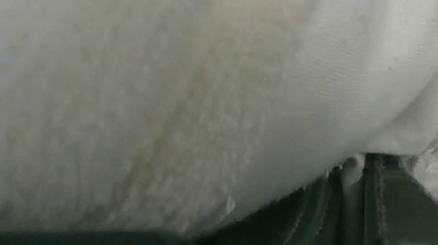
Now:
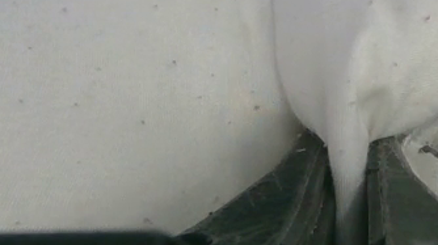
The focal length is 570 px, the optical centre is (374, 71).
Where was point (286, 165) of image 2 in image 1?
on the gripper
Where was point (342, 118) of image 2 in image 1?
moved
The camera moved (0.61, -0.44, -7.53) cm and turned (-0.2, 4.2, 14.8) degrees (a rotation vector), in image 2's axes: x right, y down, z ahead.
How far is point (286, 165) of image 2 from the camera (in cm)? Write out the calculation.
Match in image 1: it moves with the camera, so can't triangulate
Estimated depth ≈ 11.1 cm
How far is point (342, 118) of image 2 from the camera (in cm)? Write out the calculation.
Match in image 1: it moved, so can't triangulate
Estimated depth ≈ 11.7 cm
